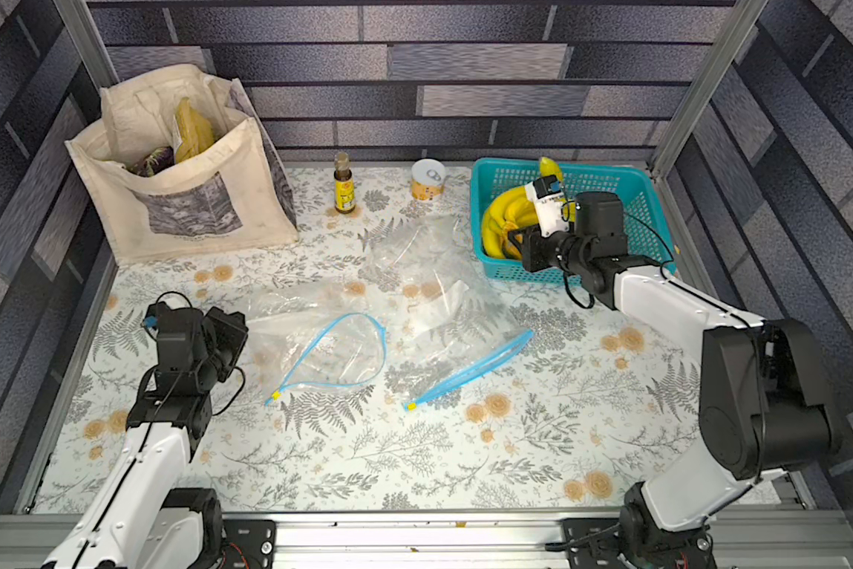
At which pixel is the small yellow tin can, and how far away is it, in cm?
(427, 174), 113.7 cm
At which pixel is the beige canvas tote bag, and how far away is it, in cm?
(180, 163), 85.5 cm
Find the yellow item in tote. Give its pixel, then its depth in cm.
(197, 131), 96.9 cm
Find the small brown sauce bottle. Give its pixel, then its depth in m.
(344, 177), 1.077 m
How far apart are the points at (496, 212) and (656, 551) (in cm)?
54.2
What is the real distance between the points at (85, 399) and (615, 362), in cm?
90.2
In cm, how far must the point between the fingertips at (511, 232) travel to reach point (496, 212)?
5.2
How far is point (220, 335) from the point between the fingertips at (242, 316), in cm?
10.4
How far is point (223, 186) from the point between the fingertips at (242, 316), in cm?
22.1
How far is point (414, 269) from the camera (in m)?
1.05
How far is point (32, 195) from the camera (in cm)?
86.5
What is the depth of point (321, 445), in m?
0.85
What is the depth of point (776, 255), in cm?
90.5
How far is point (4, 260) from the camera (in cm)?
80.1
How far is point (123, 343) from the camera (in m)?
0.96
